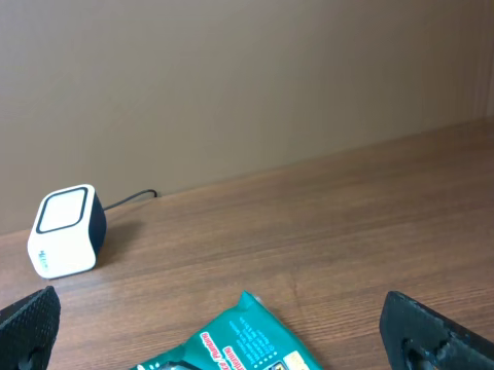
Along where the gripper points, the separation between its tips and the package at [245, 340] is 4.7 inches.
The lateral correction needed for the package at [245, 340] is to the right.
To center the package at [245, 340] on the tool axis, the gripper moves 0.8 inches to the right and 6.1 inches down.
